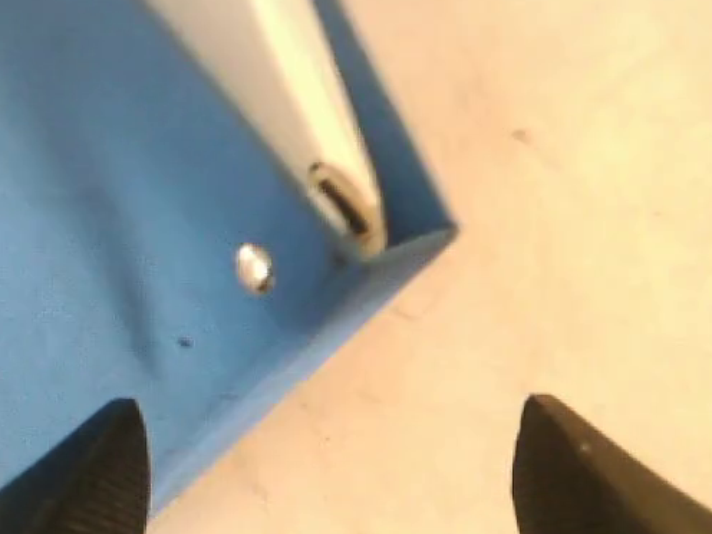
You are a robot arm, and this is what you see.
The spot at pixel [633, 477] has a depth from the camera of 92 mm.
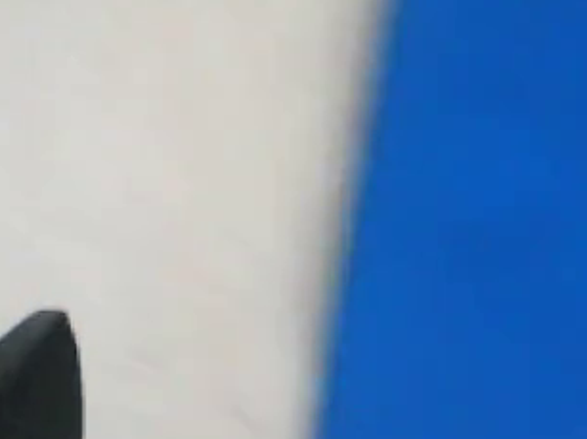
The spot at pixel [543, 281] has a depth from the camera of 239 mm.
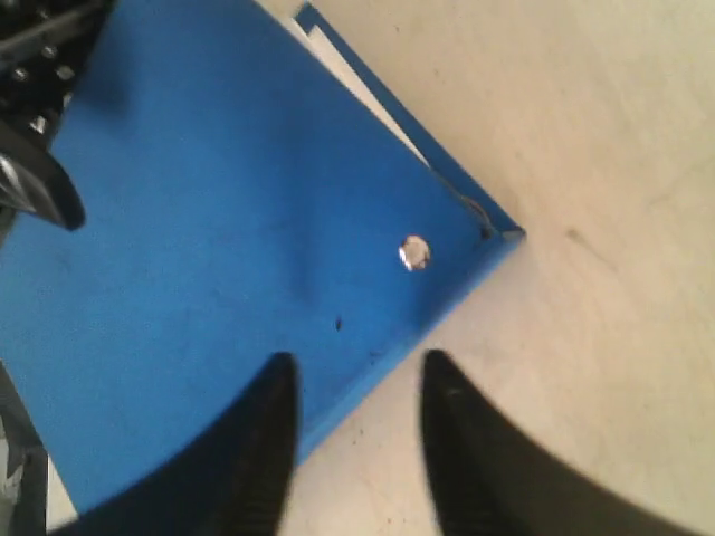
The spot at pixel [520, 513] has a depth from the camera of 63 mm.
